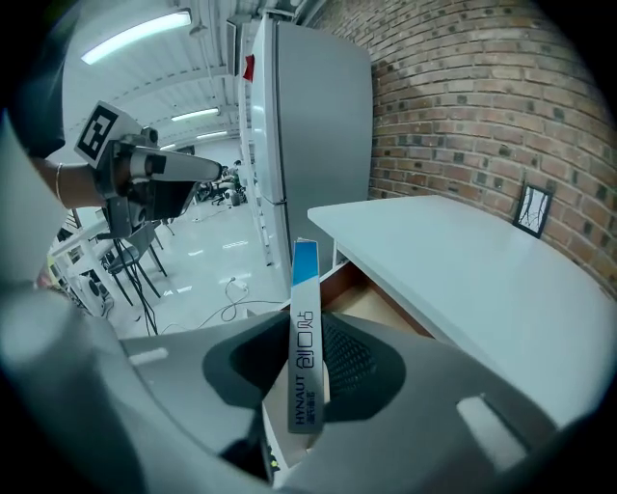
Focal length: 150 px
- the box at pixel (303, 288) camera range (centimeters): 11
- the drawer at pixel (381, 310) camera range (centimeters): 29
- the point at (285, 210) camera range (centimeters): 63
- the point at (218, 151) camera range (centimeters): 364
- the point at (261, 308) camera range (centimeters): 91
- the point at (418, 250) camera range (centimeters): 15
